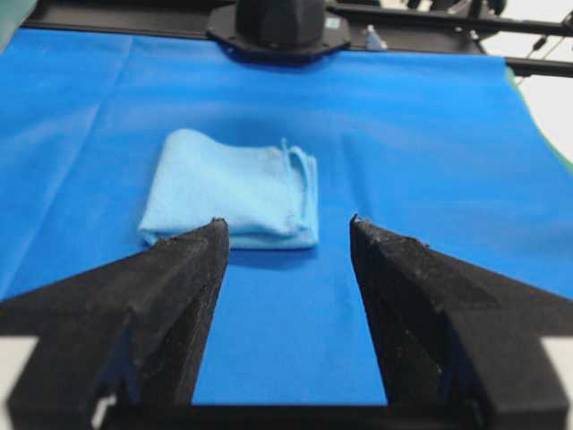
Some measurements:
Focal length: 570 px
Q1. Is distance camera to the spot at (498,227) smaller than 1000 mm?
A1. yes

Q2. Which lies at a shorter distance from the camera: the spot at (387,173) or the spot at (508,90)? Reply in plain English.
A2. The spot at (387,173), it seems.

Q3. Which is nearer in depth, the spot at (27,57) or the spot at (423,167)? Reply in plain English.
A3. The spot at (423,167), I think.

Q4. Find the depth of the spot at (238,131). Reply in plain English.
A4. Looks like 627 mm.

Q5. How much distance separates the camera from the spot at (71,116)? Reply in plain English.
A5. 626 mm or so.

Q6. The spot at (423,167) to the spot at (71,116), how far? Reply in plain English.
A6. About 386 mm, straight-line.

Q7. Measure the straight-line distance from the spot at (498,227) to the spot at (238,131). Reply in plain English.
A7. Close to 286 mm.

